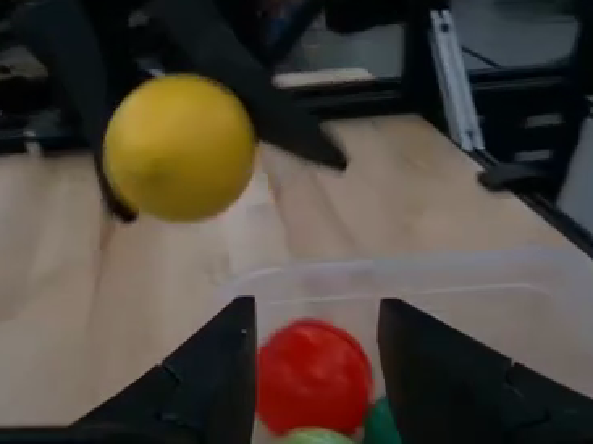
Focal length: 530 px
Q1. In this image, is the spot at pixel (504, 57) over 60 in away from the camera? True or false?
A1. True.

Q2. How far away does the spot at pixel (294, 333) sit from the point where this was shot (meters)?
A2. About 0.229 m.

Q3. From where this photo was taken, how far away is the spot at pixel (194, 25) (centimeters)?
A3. About 16.2 cm.

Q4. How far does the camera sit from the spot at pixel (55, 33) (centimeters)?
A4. About 16.8 cm.

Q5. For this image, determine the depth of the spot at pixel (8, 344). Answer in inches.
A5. About 11.7 in.

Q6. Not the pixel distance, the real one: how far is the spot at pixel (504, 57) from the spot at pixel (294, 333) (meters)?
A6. About 3.297 m.

